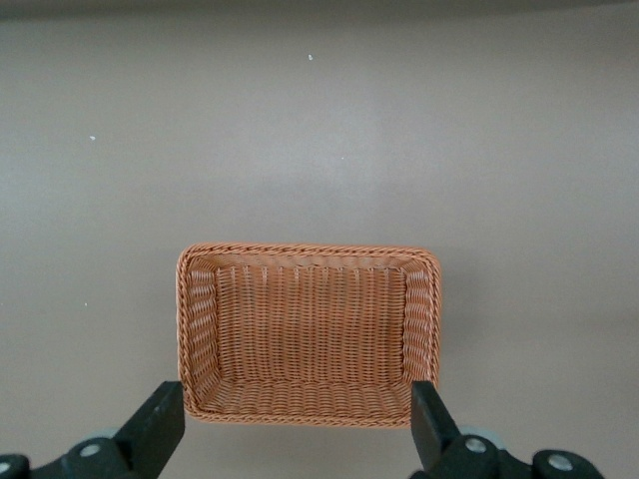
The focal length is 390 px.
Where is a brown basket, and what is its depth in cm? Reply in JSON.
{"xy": [316, 334], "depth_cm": 56.1}
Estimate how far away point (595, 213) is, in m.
0.55
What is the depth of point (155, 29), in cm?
53.9
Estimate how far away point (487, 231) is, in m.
0.55
